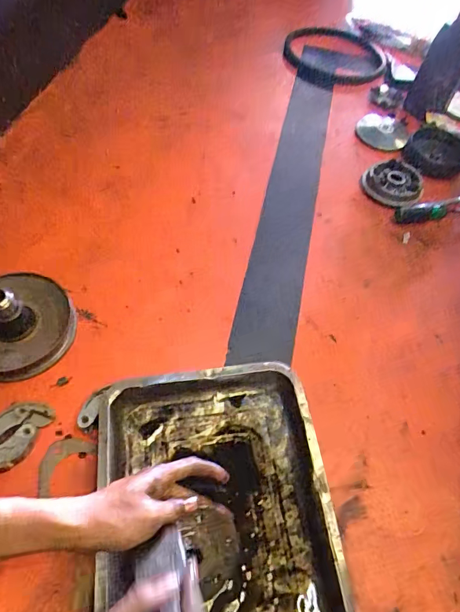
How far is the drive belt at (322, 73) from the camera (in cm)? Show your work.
Edges: (282, 49), (386, 66)
Physical size ≈ 30.6 cm
Size in the image = √((386 - 282)² + (66 - 49)²) = 105 px
Focal length ≈ 410 px
Distance = focal length · physical size / size in the image = 410 · 30.6 / 105 = 119.5 cm
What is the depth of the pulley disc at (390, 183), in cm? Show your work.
Edges: (359, 183), (422, 183)
Physical size ≈ 12.9 cm
Size in the image = 422 - 359 = 63 px
Distance = focal length · physical size / size in the image = 410 · 12.9 / 63 = 84.0 cm
